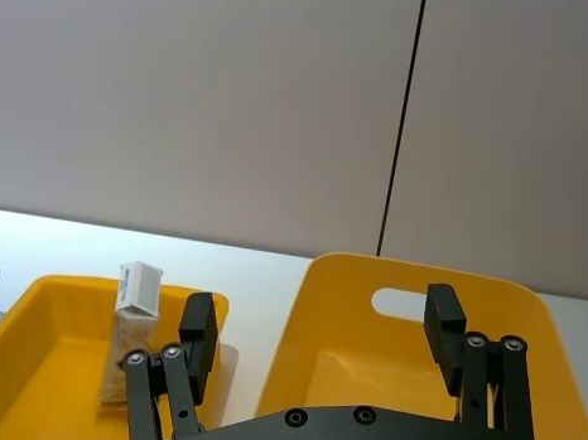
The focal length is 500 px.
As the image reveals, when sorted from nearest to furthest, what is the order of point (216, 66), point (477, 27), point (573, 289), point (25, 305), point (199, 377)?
1. point (199, 377)
2. point (25, 305)
3. point (477, 27)
4. point (216, 66)
5. point (573, 289)

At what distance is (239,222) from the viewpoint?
64.0cm

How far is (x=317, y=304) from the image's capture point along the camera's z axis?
449 mm

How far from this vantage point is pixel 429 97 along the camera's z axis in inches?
20.44

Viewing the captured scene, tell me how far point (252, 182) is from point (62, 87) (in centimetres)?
24.3

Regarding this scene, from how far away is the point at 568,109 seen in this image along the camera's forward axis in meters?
0.487

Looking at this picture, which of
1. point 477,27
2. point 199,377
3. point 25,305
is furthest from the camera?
point 477,27

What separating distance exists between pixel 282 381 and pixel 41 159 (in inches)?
18.08

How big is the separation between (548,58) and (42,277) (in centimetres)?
51.3

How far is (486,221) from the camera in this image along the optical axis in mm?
578

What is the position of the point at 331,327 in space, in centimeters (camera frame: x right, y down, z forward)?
(3.6, 10.3, 47.5)

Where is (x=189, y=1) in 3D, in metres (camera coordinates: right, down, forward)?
(-0.105, -0.222, 0.507)

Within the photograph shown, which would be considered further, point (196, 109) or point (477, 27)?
point (196, 109)

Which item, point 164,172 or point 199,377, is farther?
point 164,172

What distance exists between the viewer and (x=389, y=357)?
0.481m

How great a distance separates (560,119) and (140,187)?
48.6cm

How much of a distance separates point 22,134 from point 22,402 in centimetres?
34.4

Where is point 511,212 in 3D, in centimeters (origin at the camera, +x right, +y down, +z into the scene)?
(25.0, -0.9, 56.4)

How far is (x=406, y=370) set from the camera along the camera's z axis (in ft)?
1.570

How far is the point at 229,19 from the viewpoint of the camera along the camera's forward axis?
1.678ft

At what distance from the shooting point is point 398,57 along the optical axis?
0.505 m

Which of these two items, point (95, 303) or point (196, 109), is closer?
point (95, 303)

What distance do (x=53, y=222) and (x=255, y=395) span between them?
0.379 metres
